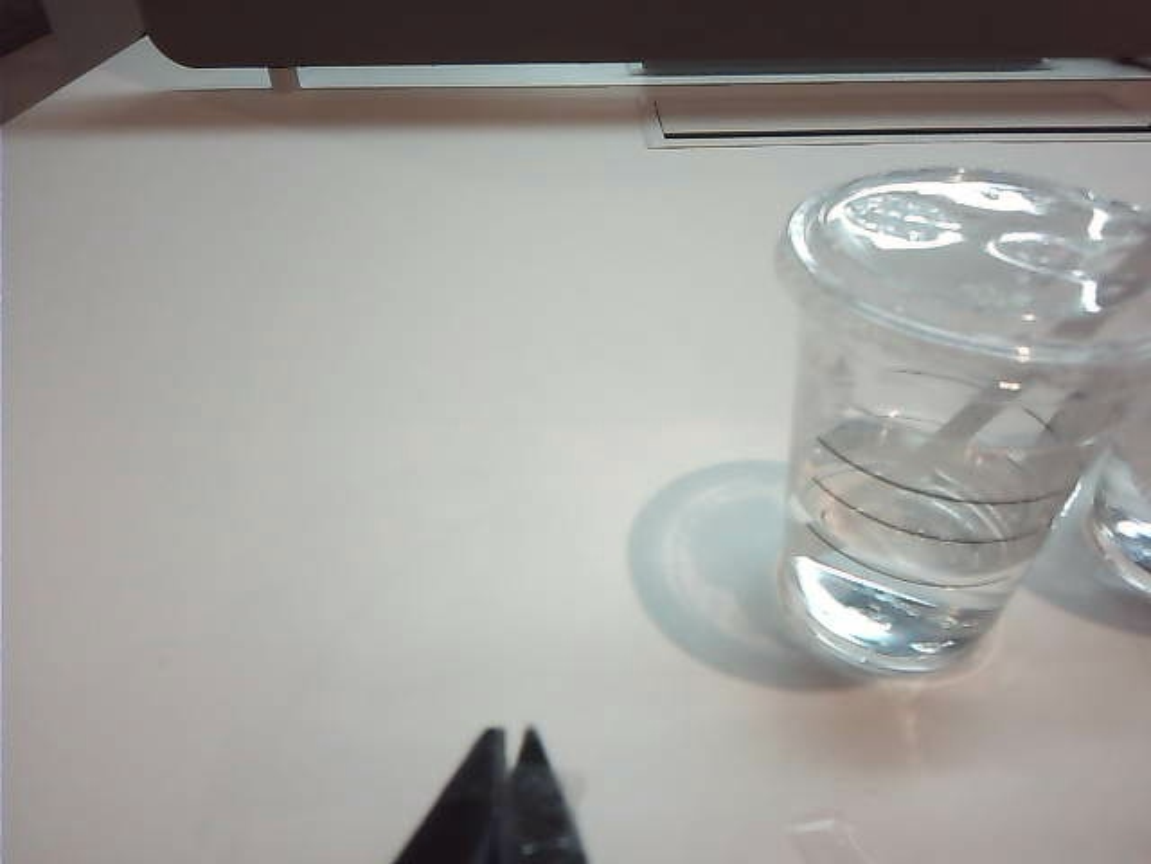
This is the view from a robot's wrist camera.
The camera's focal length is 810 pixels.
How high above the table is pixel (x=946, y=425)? ~10.1 cm
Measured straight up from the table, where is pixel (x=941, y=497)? ~7.8 cm
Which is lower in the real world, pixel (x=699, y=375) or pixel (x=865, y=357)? pixel (x=699, y=375)
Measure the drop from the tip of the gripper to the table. ~12.4 cm
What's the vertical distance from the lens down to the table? ~21.3 cm
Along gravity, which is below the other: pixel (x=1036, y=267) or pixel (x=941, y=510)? pixel (x=941, y=510)
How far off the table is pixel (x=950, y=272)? ~12.4 cm
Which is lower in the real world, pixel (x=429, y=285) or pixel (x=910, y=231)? pixel (x=429, y=285)
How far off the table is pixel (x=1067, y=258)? ~12.5 cm
